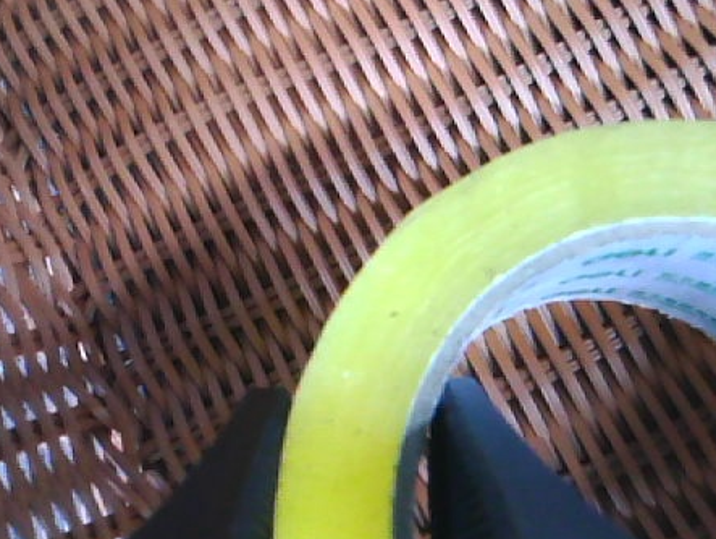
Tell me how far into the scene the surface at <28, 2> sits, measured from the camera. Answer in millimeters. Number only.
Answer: 207
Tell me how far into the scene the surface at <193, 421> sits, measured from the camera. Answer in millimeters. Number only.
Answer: 193
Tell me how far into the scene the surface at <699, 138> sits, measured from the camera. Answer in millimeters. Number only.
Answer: 97
